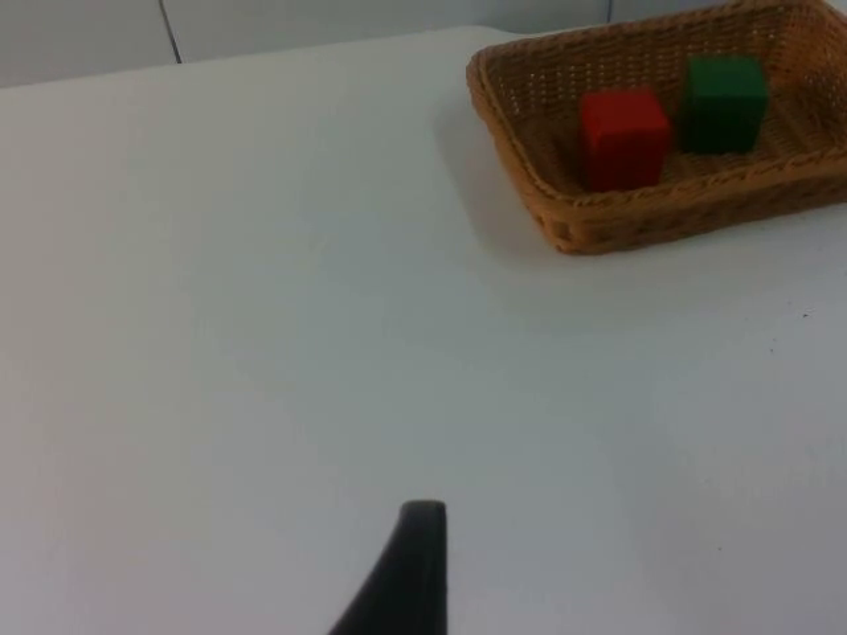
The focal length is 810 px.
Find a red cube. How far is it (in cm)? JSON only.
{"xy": [625, 136], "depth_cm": 53.8}
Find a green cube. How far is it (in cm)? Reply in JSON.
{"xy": [721, 99], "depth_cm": 56.1}
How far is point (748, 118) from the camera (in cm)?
57.0
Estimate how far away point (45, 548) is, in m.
0.43
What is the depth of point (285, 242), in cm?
57.3
